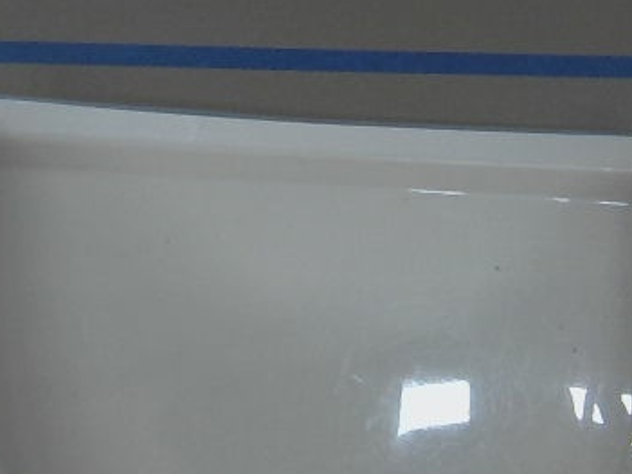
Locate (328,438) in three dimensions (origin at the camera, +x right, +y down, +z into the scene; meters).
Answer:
(0.003, 0.055, 0.228)

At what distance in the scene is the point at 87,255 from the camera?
0.25m

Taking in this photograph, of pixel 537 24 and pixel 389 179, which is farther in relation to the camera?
pixel 537 24

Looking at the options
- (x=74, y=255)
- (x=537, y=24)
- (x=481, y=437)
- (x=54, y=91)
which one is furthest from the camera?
(x=537, y=24)

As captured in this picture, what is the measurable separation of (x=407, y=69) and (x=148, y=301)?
12.5 centimetres

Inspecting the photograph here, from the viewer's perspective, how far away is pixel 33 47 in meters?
0.29

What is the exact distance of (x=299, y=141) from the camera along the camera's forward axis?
0.885 ft

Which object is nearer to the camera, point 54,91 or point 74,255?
point 74,255

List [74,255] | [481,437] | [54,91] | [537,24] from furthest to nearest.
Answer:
[537,24], [54,91], [74,255], [481,437]

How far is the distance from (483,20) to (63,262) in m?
0.17

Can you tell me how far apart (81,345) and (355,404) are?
0.08m

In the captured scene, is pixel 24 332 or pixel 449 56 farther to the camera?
pixel 449 56

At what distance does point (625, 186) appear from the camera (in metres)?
0.27

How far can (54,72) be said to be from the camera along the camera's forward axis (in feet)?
0.95

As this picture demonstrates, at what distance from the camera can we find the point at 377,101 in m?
0.29

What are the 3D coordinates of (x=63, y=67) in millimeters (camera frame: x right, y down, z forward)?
(-88, -59, 292)

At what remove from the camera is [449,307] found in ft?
0.81

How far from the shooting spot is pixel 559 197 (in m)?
0.27

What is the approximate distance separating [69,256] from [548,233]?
0.15 m

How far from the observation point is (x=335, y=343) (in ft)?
0.79

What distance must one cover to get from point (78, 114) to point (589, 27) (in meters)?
0.19

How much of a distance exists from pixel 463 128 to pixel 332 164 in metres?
0.05

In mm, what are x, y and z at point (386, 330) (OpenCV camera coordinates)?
(20, 27, 244)
